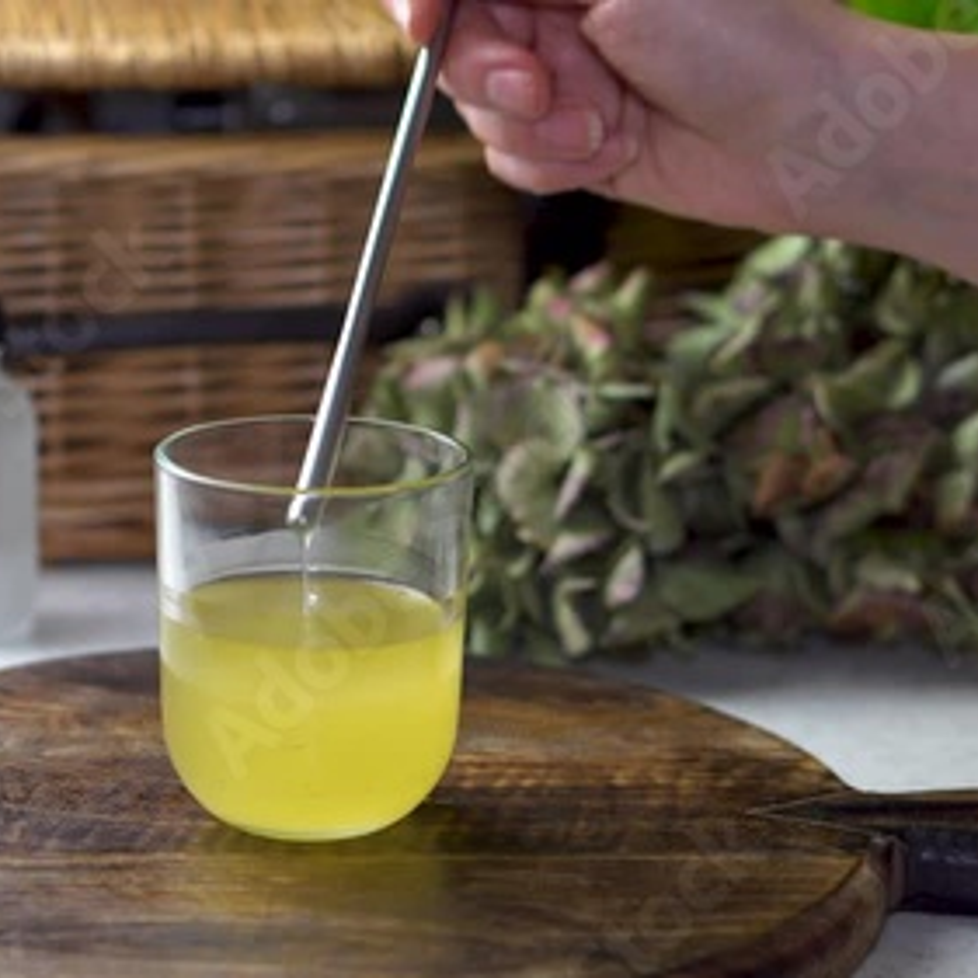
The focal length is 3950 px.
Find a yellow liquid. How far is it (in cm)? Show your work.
Location: (311, 701)
Edges: (161, 697), (457, 704)
Size in pixels = √((457 - 161)² + (704 - 697)²) = 296 px
Actual size ≈ 7.3 cm
Distance = focal length × actual size / size in pixels = 3950 × 7.3 / 296 = 97.4 cm
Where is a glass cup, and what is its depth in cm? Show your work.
Location: (311, 621)
Edges: (308, 840), (311, 419)
Size in pixels = √((311 - 308)² + (840 - 419)²) = 421 px
Actual size ≈ 10.4 cm
Distance = focal length × actual size / size in pixels = 3950 × 10.4 / 421 = 97.6 cm
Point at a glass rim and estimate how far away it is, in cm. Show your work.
Location: (321, 492)
Edges: (154, 457), (471, 461)
Size in pixels = √((471 - 154)² + (461 - 457)²) = 317 px
Actual size ≈ 7.9 cm
Distance = focal length × actual size / size in pixels = 3950 × 7.9 / 317 = 98.4 cm
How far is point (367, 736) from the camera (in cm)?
96.7
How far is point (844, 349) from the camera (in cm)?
119.9
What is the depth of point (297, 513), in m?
0.965
